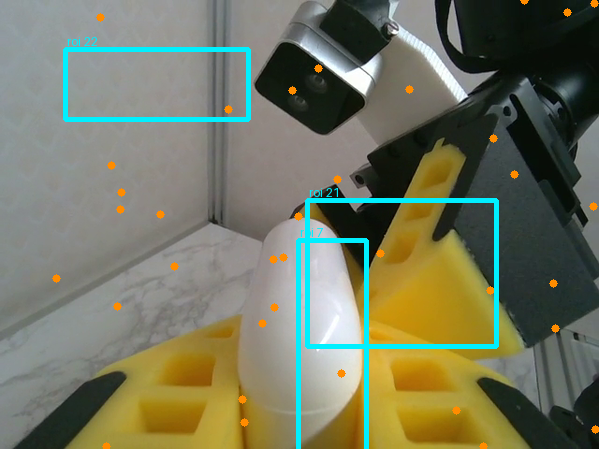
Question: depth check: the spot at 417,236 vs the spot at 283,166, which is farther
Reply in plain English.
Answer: Looks like the spot at 283,166.

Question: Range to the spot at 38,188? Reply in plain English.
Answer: I'd say 531 millimeters.

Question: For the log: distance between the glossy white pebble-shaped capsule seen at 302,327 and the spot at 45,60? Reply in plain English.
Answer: 597 millimeters

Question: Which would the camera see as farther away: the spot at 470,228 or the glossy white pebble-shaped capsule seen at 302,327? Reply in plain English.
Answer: The spot at 470,228 sits farther back.

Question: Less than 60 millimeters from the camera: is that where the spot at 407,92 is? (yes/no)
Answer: No

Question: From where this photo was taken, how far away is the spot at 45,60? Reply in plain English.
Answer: The camera is 486 millimeters from the spot at 45,60.

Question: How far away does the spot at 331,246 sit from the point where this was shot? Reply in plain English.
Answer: Somewhere near 76 millimeters.

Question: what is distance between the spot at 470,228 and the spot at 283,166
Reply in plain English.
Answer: Just about 752 millimeters.

